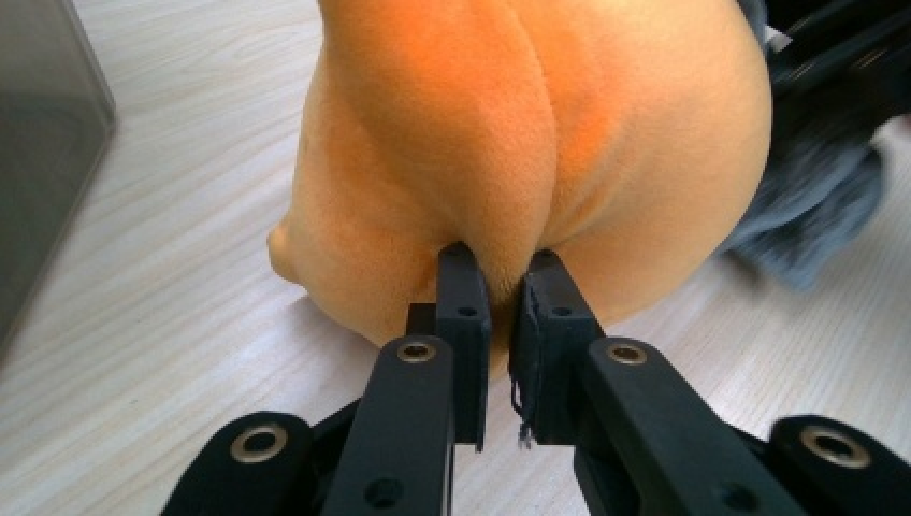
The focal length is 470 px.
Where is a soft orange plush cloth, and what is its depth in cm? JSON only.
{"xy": [529, 125], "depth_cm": 9.5}
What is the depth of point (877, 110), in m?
0.14
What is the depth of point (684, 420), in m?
0.06
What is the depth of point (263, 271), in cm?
17.2
